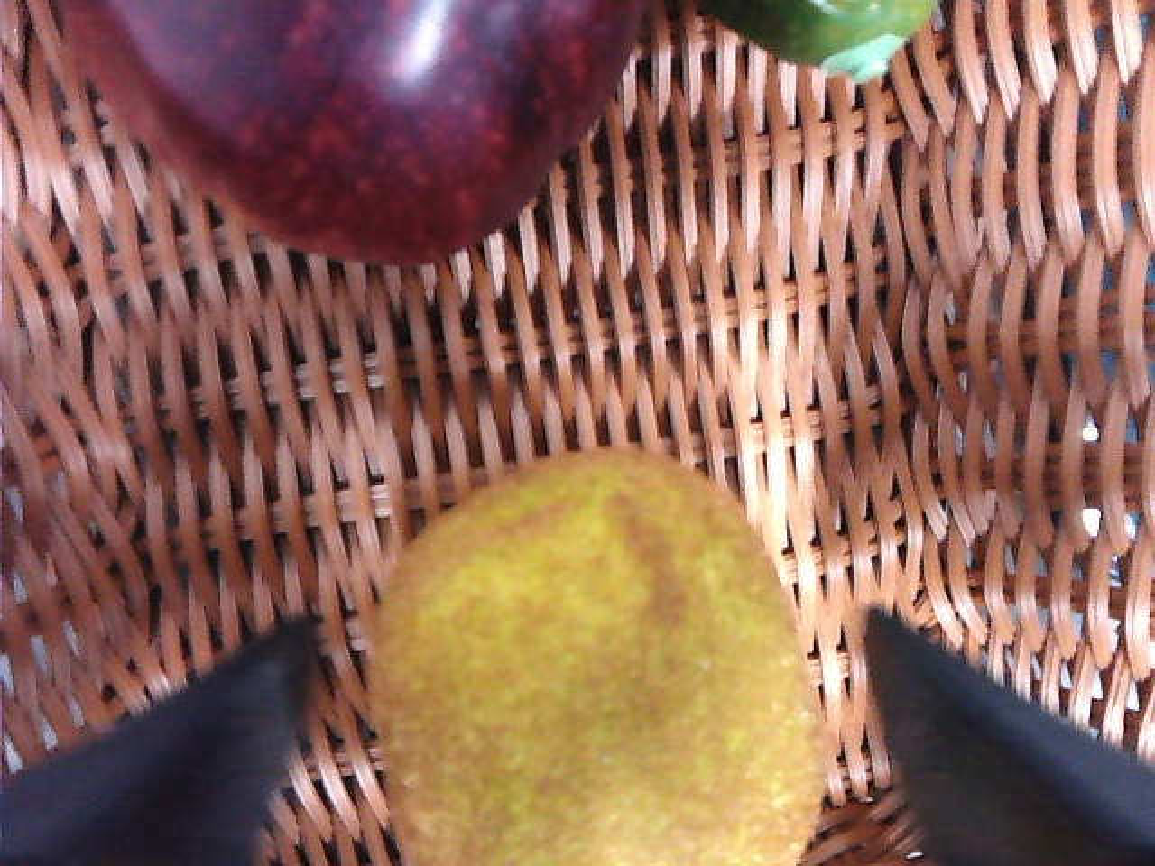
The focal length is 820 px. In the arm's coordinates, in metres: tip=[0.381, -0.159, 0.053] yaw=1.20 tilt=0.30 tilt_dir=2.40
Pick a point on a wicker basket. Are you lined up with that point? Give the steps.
Wicker basket: at (813, 361)
Where the gripper would land: (597, 631)
Offset right in the picture ~ 0.038 m
Offset up in the picture ~ 0.040 m
Picture right, in the arm's axes = (cos(yaw), sin(yaw)) = (cos(1.20), sin(1.20)) = (0.362, 0.932)
Picture up, in the arm's axes = (-sin(yaw), cos(yaw)) = (-0.932, 0.362)
Move = offset right * picture right + offset up * picture up = 0.038 * (0.362, 0.932) + 0.040 * (-0.932, 0.362) = (-0.024, 0.050) m
Goal = tip + move = (0.381, -0.159) + (-0.024, 0.050) = (0.357, -0.109) m
Distance to move = sqrt((-0.024)**2 + 0.050**2) = 0.055 m
Lined up (within 0.02 m)? 0.055 >= 0.02, so no
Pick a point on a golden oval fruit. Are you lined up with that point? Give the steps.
Golden oval fruit: at (596, 670)
Where the gripper would land: (597, 631)
Offset right in the picture ~ -0.004 m
Offset up in the picture ~ 0.006 m (as if seen from straight overhead; perspective puts the point's pixel below the landing spot)
Picture right, in the arm's axes = (cos(yaw), sin(yaw)) = (cos(1.20), sin(1.20)) = (0.362, 0.932)
Picture up, in the arm's axes = (-sin(yaw), cos(yaw)) = (-0.932, 0.362)
Move = offset right * picture right + offset up * picture up = -0.004 * (0.362, 0.932) + 0.006 * (-0.932, 0.362) = (-0.007, -0.002) m
Goal = tip + move = (0.381, -0.159) + (-0.007, -0.002) = (0.374, -0.161) m
Distance to move = sqrt((-0.007)**2 + (-0.002)**2) = 0.007 m
Lined up (within 0.02 m)? 0.007 < 0.02, so yes
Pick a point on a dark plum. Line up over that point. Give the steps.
Dark plum: at (363, 109)
Where the gripper would land: (597, 631)
Offset right in the picture ~ -0.027 m
Offset up in the picture ~ 0.064 m
Picture right, in the arm's axes = (cos(yaw), sin(yaw)) = (cos(1.20), sin(1.20)) = (0.362, 0.932)
Picture up, in the arm's axes = (-sin(yaw), cos(yaw)) = (-0.932, 0.362)
Move = offset right * picture right + offset up * picture up = -0.027 * (0.362, 0.932) + 0.064 * (-0.932, 0.362) = (-0.069, -0.002) m
Goal = tip + move = (0.381, -0.159) + (-0.069, -0.002) = (0.312, -0.161) m
Distance to move = sqrt((-0.069)**2 + (-0.002)**2) = 0.069 m
Already lined up (within 0.02 m)? 0.069 >= 0.02, so no
